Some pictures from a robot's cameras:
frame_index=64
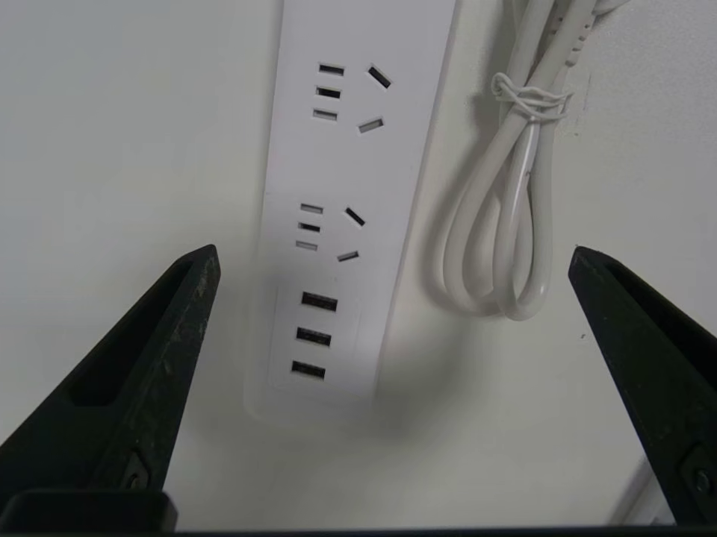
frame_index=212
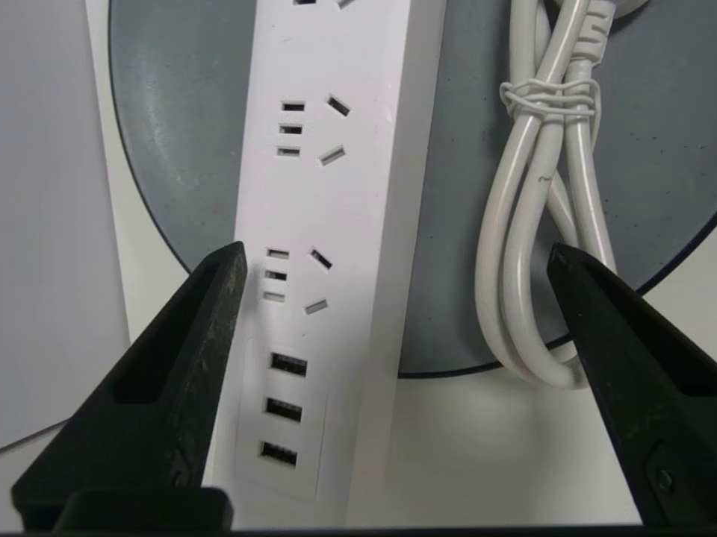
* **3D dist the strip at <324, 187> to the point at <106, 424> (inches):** 3.1
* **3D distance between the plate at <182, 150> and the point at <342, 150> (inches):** 4.4
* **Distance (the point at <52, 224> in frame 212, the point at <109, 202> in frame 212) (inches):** 1.3
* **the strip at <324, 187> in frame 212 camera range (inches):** 5.0
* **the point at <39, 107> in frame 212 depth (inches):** 8.4
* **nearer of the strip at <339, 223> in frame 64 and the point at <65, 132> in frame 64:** strip at <339, 223> in frame 64
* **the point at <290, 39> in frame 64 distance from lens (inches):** 5.5
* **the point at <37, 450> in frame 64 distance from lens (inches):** 2.6
